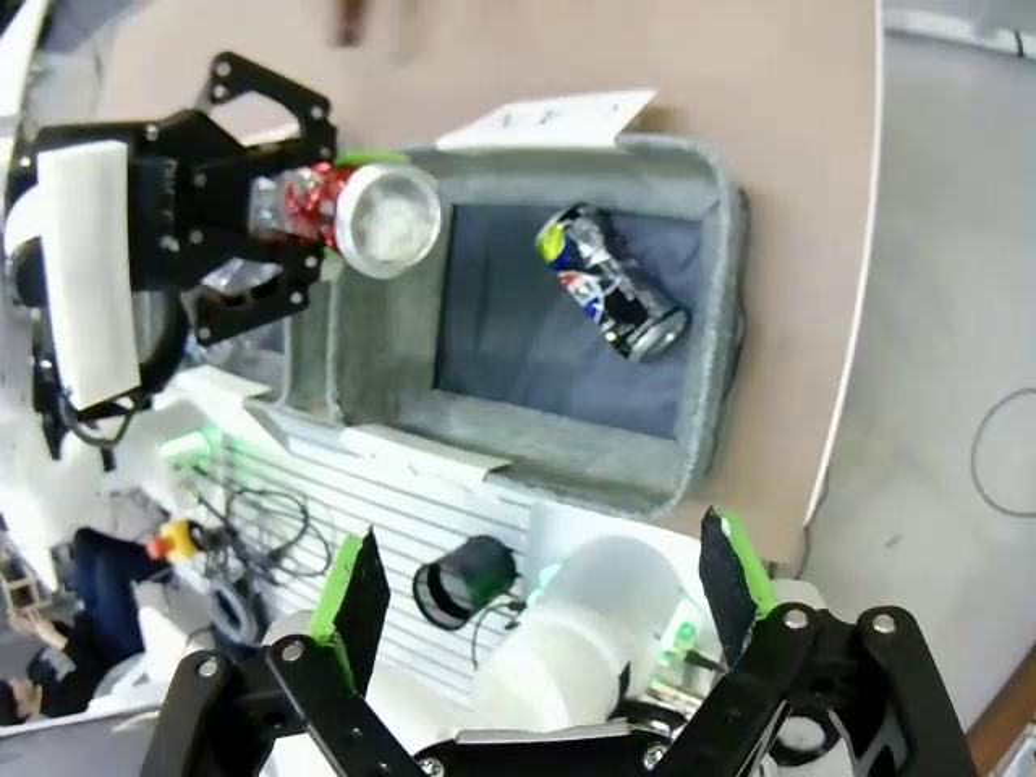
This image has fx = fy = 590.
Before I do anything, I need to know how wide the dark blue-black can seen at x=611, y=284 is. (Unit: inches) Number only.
2.0
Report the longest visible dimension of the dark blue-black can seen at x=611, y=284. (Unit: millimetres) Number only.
119
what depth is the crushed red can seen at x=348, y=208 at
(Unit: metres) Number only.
0.223
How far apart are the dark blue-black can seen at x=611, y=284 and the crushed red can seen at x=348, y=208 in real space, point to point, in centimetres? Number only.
21.2
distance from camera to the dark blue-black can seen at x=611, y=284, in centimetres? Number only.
39.0
